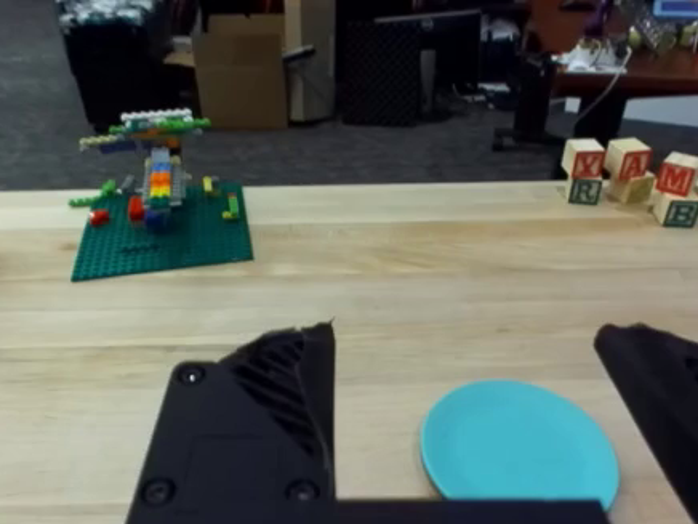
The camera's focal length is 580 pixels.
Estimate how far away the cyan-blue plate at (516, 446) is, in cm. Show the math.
Actual size ≈ 11.6 cm
Edges: (421, 435), (613, 448)
Apparent size = √((613 - 421)² + (448 - 435)²) = 192 px
Distance = focal length × actual size / apparent size = 580 × 11.6 / 192 = 35.0 cm
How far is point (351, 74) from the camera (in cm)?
306.8
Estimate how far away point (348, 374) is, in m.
0.419
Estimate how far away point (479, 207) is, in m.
0.621
